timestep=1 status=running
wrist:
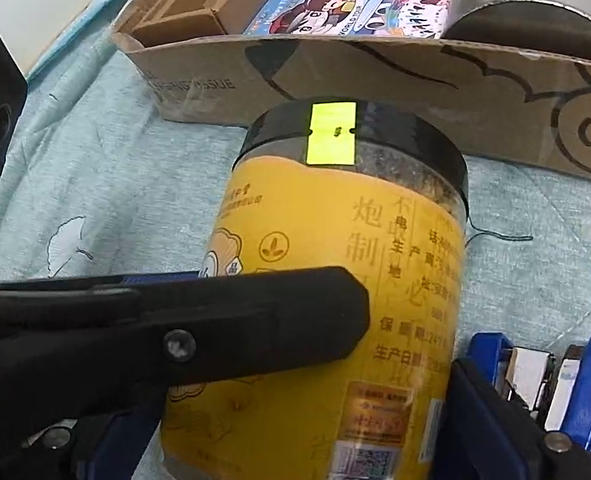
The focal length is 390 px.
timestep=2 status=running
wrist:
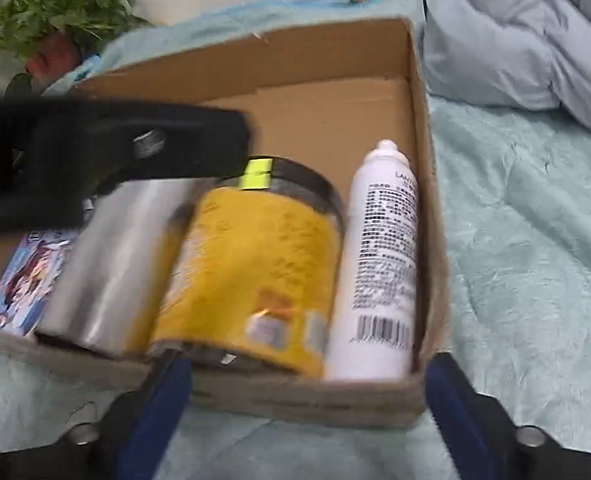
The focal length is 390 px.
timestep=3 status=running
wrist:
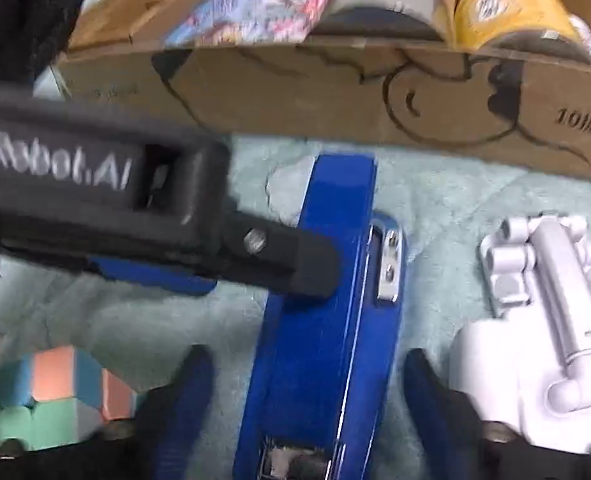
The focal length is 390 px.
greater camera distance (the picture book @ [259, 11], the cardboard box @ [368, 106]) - The picture book
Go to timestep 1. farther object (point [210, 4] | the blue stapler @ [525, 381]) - Point [210, 4]
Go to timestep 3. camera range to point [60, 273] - 195 mm
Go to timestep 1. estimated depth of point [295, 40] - 129 mm
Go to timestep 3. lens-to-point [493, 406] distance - 100 mm
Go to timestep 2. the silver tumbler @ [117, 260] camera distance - 196 mm
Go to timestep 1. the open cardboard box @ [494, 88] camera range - 111 mm
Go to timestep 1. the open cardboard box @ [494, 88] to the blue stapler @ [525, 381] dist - 98 mm
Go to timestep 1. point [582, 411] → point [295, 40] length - 162 mm
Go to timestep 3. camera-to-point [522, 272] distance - 151 mm
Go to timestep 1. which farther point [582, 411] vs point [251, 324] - Point [582, 411]
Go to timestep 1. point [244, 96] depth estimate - 175 mm
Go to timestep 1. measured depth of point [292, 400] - 80 mm
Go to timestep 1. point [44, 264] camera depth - 236 mm
